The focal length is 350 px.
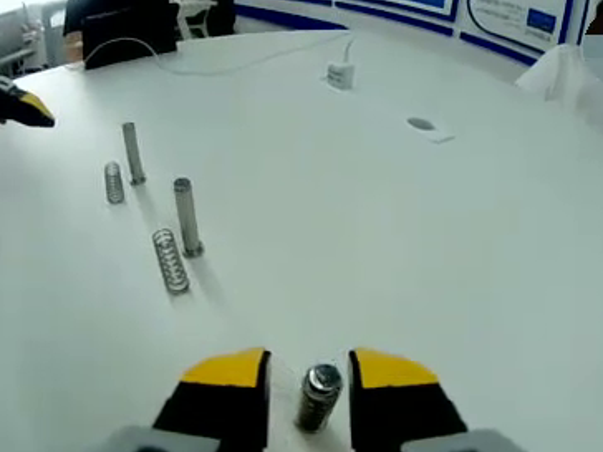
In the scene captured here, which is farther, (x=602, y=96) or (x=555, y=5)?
(x=555, y=5)

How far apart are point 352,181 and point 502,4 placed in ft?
6.791

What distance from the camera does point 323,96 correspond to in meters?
0.503

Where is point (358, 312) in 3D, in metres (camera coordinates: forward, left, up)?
(0.214, -0.035, -0.055)

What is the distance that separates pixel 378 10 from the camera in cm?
228.3

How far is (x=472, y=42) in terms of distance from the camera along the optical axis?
1.807 metres

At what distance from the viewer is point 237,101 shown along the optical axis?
466 mm

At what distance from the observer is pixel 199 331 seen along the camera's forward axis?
19.3 cm

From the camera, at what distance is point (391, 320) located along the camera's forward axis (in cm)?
21.0

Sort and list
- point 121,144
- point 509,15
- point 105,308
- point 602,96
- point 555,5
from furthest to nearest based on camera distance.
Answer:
point 509,15 > point 555,5 > point 602,96 > point 121,144 > point 105,308

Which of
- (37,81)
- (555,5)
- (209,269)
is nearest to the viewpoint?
(209,269)

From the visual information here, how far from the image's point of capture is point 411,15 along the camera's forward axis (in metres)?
2.076

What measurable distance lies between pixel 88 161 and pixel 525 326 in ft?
1.405

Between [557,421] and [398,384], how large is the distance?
16.3cm

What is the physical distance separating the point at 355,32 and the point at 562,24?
52.27 inches

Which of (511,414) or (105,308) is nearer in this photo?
(511,414)

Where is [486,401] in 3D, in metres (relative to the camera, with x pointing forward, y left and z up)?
(0.164, -0.104, -0.105)

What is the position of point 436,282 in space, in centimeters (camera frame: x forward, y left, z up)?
(23.5, -9.6, -4.2)

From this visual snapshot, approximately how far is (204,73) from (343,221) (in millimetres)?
442

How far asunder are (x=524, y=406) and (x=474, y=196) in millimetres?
224

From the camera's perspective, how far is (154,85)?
511mm

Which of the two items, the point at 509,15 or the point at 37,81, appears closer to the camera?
the point at 37,81

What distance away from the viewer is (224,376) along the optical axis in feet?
0.297
